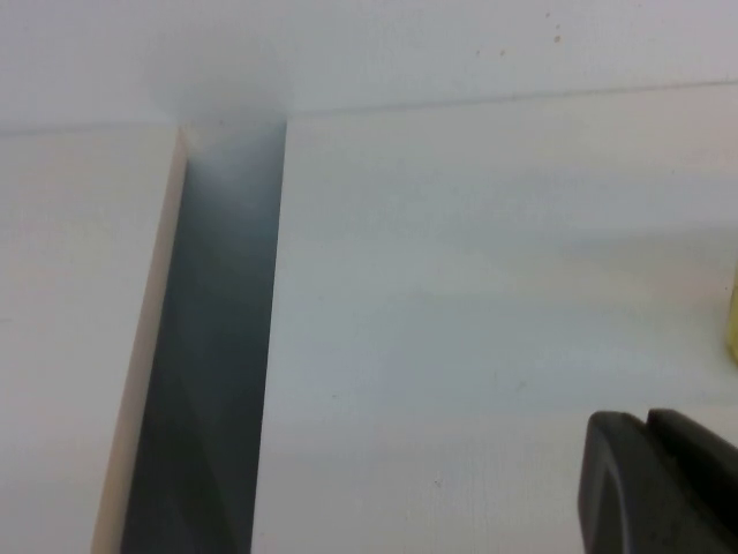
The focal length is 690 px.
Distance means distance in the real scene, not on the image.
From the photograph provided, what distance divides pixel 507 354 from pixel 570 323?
41 mm

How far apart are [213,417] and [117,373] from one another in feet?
1.58

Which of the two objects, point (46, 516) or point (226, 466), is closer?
point (46, 516)

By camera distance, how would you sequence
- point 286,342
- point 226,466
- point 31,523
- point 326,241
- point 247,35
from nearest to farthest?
point 31,523 < point 286,342 < point 326,241 < point 247,35 < point 226,466

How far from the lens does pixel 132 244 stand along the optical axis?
470 millimetres

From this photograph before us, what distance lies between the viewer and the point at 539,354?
0.35 m

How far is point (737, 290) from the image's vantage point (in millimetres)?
333

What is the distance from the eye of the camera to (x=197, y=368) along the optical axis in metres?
0.79

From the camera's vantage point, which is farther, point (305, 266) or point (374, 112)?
point (374, 112)

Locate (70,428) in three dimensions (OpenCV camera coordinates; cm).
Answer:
(-14.4, 7.0, 34.5)

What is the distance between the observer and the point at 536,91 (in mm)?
600

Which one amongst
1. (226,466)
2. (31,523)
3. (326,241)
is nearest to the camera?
(31,523)

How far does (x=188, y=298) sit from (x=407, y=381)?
440 mm

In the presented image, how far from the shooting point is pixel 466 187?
1.607 feet

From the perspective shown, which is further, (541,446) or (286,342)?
(286,342)

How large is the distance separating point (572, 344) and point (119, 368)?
0.24 m

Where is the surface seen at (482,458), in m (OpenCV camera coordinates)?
(0.051, 0.075, 0.305)

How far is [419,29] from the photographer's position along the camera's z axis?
56.5 centimetres

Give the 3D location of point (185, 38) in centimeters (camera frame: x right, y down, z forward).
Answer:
(-14.4, -19.9, 56.3)

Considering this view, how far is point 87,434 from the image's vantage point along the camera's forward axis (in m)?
0.34

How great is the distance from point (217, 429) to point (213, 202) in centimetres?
31.8

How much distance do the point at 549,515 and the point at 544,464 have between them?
2.5 cm

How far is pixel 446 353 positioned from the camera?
1.172 feet
